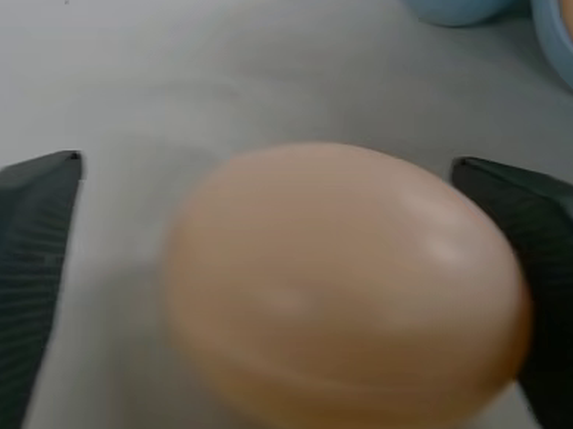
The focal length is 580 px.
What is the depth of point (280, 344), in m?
0.07
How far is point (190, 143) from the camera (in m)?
0.13
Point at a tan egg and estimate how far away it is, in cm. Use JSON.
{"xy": [345, 298], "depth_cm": 6.5}
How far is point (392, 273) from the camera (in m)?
0.07
